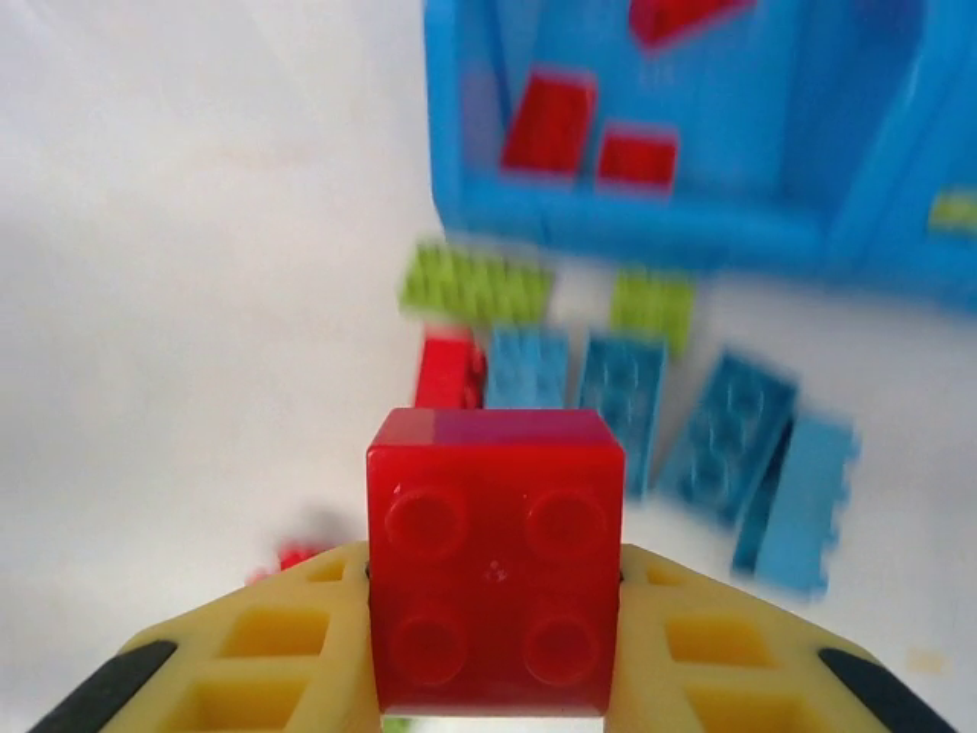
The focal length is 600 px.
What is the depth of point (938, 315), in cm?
24.5
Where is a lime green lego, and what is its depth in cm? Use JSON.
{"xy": [469, 289], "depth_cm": 26.5}
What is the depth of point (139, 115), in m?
0.329
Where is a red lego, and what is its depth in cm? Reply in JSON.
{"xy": [496, 503], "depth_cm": 7.3}
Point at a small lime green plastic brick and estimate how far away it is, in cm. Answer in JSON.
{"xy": [652, 304], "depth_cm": 24.3}
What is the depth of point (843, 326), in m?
0.249
